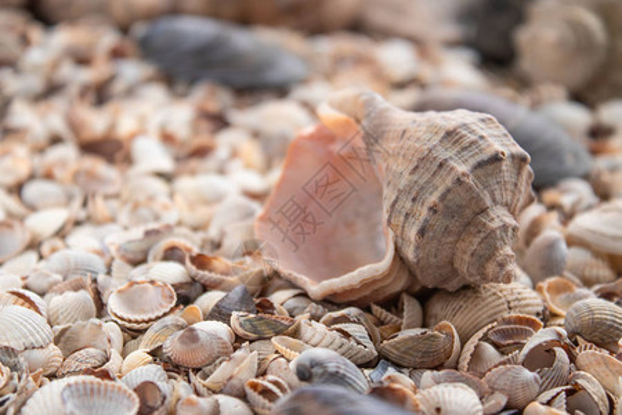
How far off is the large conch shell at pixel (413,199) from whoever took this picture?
295 mm.
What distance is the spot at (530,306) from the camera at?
310 mm.
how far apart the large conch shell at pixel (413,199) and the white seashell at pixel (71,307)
111 mm.
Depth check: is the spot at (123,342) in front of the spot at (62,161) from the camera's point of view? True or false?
True.
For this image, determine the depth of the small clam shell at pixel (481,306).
307 mm.
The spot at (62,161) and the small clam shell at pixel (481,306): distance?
207 mm.
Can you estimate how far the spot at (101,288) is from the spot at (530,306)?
138 mm.
